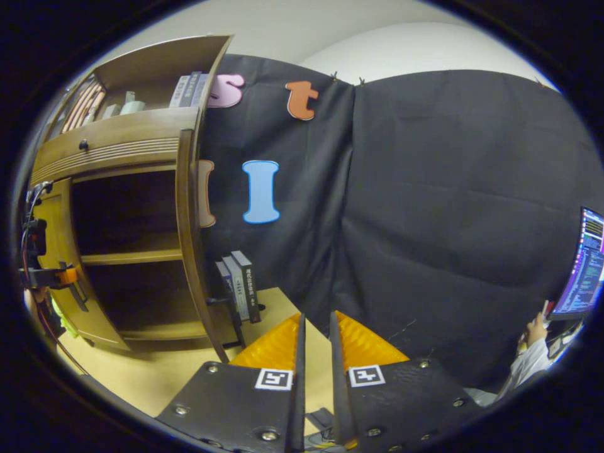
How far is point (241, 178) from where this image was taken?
30.71 inches

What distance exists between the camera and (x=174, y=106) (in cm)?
43.4

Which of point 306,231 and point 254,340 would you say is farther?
point 306,231

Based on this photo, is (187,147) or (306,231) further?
(306,231)

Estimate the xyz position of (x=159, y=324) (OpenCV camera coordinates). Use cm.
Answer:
(-47.0, 35.6, 45.7)

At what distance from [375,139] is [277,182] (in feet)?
1.677

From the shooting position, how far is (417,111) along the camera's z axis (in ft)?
2.052

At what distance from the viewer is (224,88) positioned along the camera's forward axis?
63.7cm

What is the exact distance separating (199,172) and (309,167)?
1.603 ft

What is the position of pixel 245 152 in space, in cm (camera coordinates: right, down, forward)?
(-23.7, -34.9, 76.7)

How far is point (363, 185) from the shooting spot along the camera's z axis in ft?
2.932

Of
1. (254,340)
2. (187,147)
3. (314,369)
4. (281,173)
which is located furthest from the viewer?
(281,173)

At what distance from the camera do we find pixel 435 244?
63.7cm

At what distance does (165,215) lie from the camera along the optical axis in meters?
0.598

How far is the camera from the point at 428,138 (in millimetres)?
616

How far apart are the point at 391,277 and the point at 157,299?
38.61 inches

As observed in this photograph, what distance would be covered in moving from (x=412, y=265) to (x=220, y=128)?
1.004 meters

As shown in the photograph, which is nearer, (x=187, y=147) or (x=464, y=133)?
(x=187, y=147)

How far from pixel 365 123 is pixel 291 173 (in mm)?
482

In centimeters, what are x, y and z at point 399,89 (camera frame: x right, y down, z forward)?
(45.5, -75.6, 66.5)

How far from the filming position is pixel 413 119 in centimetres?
65.1

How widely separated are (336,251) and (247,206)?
1.791 feet

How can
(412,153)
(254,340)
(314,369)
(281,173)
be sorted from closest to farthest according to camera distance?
(314,369)
(254,340)
(412,153)
(281,173)
